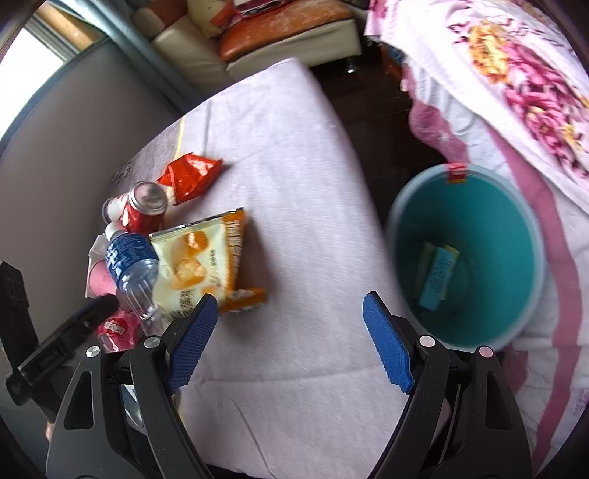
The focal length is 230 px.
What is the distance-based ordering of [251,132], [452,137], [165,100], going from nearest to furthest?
[251,132], [452,137], [165,100]

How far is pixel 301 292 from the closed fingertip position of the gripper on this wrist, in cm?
6.8

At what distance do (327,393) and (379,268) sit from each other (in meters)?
0.117

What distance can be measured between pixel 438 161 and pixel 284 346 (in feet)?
2.753

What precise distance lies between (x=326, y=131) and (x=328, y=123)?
0.015 metres

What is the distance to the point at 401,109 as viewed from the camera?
2.614 feet

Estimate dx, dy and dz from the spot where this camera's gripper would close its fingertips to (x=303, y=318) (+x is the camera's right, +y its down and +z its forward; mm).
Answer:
(10, 33, 58)

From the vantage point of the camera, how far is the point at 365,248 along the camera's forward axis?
7.35 inches

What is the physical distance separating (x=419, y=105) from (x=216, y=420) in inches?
28.03

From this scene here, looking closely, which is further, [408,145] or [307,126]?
[408,145]

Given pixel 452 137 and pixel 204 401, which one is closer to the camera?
pixel 204 401

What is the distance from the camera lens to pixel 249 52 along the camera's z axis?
749 mm

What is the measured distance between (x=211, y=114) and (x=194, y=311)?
0.379m

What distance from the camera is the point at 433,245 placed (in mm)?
397

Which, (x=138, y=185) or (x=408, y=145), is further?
(x=408, y=145)

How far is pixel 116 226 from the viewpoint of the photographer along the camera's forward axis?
231 millimetres

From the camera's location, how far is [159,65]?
0.647 m

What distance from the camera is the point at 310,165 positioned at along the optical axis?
0.233m

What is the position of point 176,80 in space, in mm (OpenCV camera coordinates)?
(-520, -716, 748)

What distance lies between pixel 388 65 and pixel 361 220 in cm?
85.0

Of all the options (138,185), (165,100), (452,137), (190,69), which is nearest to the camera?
(138,185)

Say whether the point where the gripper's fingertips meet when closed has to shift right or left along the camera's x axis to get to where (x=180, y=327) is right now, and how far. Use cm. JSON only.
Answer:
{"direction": "left", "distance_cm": 4.8}

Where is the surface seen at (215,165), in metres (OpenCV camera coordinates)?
(-0.094, -0.091, 0.265)

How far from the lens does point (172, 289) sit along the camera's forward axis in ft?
0.596

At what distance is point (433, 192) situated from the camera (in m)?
0.258

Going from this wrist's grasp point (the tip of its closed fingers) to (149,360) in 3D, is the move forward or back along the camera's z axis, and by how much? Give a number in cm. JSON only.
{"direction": "back", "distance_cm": 6.9}

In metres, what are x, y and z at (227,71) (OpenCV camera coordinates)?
(-0.293, -0.774, 0.820)
